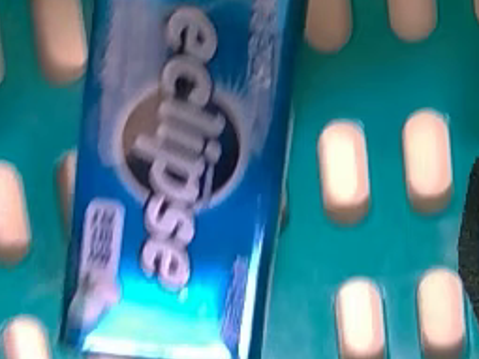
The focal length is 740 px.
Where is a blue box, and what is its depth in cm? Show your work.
Position in the image: (196, 34)
Endpoints: (79, 142), (284, 167)
Apparent size = sqrt((284 - 79)^2 + (167 - 142)^2) = 207 px
Real size ≈ 3.8 cm
Distance from the camera = focal length * real size / apparent size = 740 * 3.8 / 207 = 13.6 cm
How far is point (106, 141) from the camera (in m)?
0.13
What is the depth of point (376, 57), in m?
0.15
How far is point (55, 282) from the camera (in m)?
0.16
